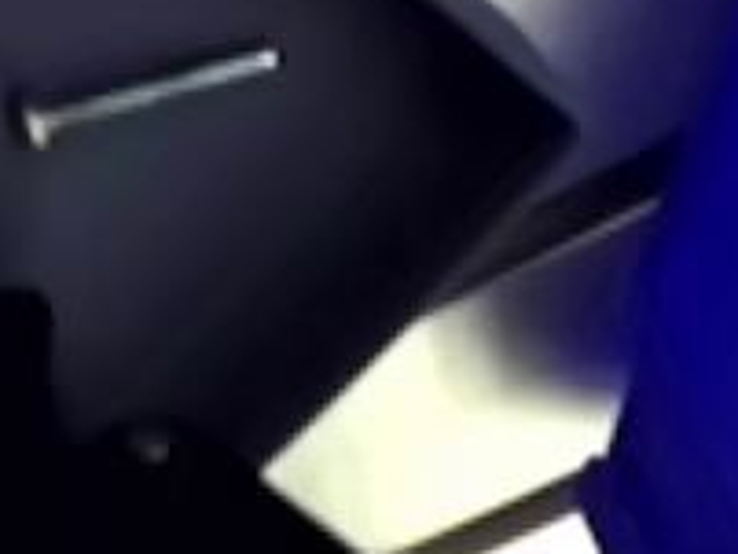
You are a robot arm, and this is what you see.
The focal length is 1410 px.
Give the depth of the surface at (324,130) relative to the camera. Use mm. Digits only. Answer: 177
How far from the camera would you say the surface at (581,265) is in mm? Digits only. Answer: 205
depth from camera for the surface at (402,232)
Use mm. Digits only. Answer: 176
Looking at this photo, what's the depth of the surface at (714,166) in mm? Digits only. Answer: 186
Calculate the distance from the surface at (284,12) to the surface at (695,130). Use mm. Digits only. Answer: 62
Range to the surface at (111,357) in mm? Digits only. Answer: 189
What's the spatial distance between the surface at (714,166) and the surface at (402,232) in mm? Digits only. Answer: 45
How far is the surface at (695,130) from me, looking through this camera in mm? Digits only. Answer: 192
